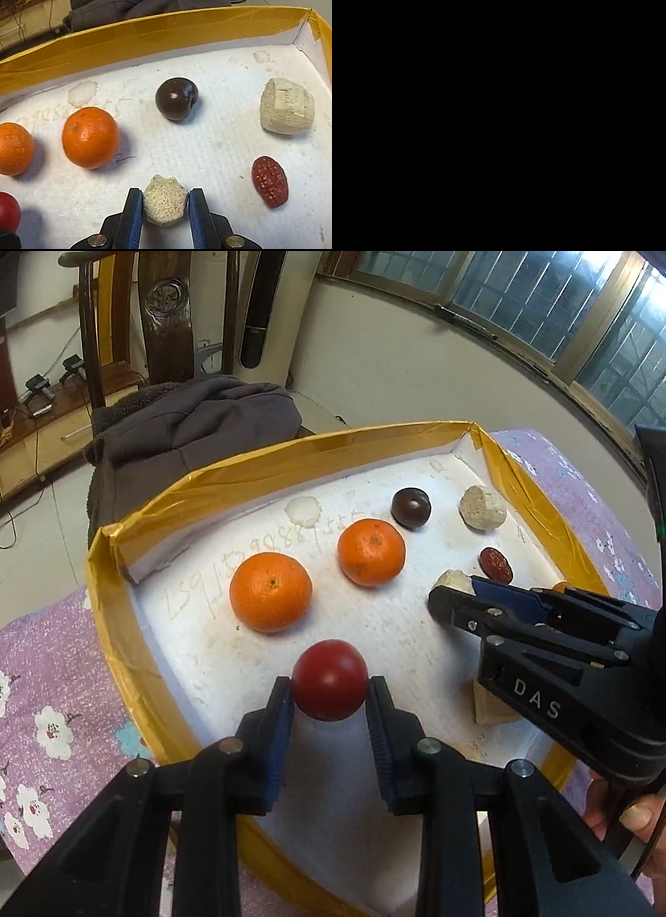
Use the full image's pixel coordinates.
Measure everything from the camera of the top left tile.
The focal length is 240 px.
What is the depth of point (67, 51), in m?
0.15
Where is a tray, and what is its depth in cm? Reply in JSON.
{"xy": [126, 37], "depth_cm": 15.3}
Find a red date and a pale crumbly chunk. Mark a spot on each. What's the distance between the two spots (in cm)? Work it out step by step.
Red date: pixel (270, 181), depth: about 12.0 cm
Pale crumbly chunk: pixel (166, 200), depth: about 11.4 cm
Offset across the image: about 5.8 cm
Depth offset = 12.0 - 11.4 = 0.6 cm
Straight-line distance = sqrt(offset across the image^2 + depth offset^2) = sqrt(5.8^2 + 0.6^2) = 5.8 cm
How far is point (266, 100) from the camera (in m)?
0.14
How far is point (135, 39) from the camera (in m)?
0.16
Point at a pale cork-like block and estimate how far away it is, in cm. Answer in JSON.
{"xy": [287, 106], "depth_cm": 12.5}
